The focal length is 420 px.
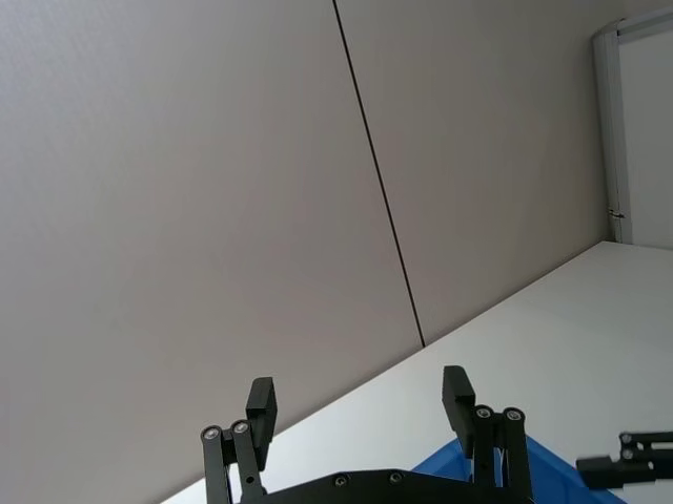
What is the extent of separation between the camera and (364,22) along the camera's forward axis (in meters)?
0.490

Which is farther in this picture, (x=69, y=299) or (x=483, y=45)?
(x=483, y=45)

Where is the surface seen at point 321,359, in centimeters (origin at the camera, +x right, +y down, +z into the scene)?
(-2.2, 14.5, 52.7)

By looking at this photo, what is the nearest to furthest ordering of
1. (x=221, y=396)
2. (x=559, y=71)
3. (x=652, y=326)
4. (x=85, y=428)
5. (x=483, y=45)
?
1. (x=85, y=428)
2. (x=221, y=396)
3. (x=652, y=326)
4. (x=483, y=45)
5. (x=559, y=71)

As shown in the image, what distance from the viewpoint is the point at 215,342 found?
0.464 metres

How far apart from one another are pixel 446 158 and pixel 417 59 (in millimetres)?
134

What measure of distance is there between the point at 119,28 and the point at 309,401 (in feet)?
1.504

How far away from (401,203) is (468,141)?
0.139 m

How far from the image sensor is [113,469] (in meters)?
0.425

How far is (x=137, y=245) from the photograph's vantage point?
1.367 feet

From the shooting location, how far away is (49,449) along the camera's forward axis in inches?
15.66

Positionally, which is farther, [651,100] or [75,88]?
[651,100]

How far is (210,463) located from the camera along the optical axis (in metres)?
0.149

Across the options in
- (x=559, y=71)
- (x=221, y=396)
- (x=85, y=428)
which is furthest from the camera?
(x=559, y=71)

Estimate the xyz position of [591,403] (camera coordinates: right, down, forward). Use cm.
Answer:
(26.1, 16.3, 42.4)

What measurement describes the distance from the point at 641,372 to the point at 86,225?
593 millimetres

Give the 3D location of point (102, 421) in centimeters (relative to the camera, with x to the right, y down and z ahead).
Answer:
(-24.0, 17.9, 41.8)

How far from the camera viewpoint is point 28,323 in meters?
0.384

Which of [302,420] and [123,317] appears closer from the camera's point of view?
[123,317]

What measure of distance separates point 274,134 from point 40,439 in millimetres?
384

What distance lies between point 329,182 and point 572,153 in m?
0.441

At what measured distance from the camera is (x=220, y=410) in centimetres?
47.4

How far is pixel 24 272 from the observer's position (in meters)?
0.378
